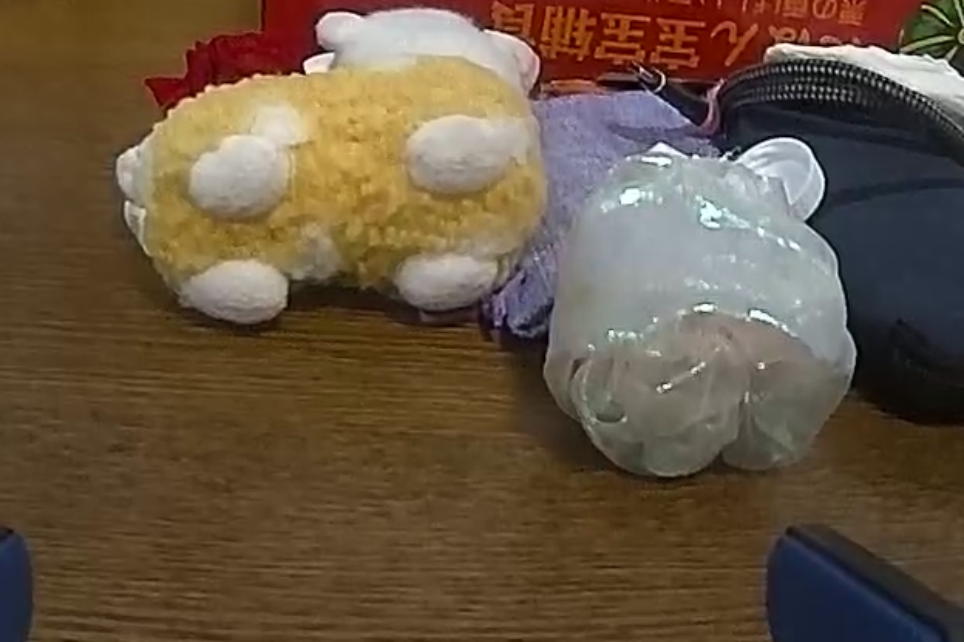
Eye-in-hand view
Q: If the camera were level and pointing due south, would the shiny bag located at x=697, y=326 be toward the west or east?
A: west
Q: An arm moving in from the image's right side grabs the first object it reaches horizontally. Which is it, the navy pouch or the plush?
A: the navy pouch
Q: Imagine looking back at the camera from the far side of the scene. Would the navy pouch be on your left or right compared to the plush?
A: left
